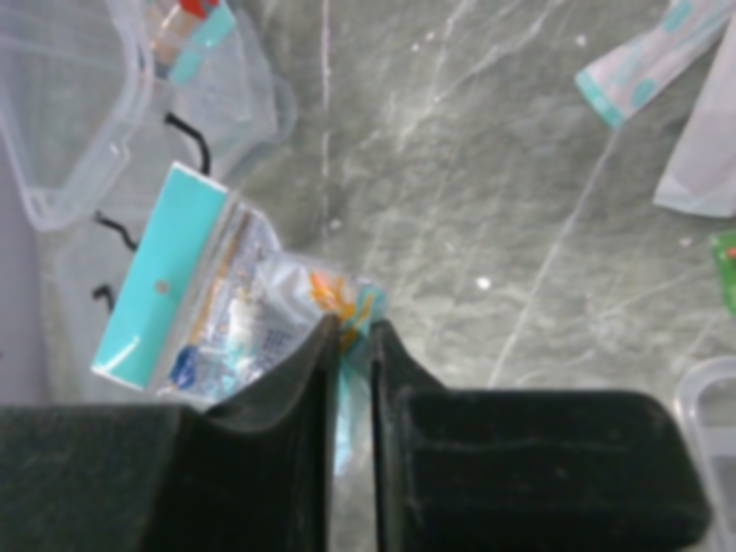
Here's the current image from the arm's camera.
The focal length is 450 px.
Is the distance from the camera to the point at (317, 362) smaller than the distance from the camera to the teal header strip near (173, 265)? Yes
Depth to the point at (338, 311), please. 0.143 metres
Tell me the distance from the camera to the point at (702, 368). 0.202 metres
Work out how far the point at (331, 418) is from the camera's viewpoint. 0.114 metres
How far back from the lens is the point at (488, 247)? 0.253 metres
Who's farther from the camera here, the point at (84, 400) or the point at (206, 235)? The point at (84, 400)
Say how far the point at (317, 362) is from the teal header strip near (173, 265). 0.074 metres
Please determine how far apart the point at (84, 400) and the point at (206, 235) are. 0.547 metres
